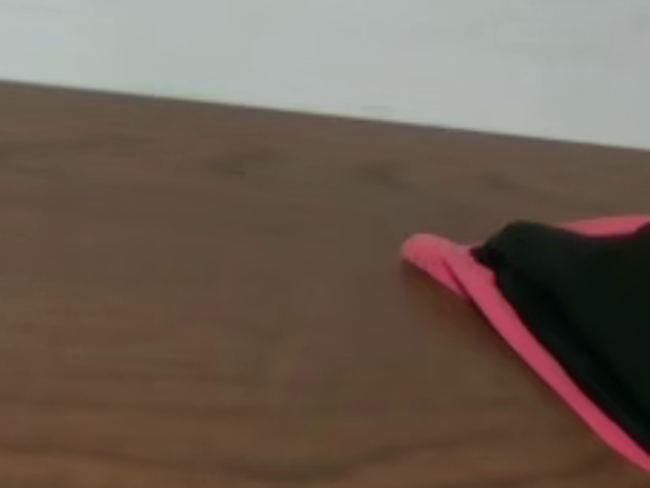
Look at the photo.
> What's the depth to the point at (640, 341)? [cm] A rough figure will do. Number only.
43
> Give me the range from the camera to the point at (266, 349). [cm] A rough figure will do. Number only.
40
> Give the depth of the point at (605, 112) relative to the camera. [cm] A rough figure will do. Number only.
63
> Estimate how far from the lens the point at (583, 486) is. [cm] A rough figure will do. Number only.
36
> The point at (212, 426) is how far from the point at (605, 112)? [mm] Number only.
396
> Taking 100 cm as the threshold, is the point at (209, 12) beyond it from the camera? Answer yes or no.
No
